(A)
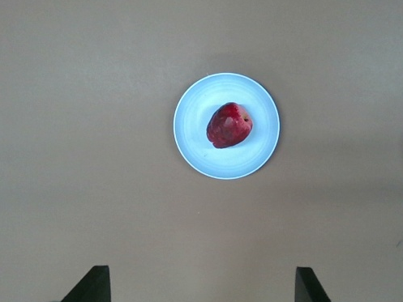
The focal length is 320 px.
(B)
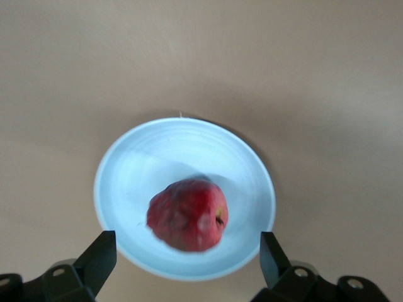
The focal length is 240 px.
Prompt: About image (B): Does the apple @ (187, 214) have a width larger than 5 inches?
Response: No.

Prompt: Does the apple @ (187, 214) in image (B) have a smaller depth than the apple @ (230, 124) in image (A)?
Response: Yes.

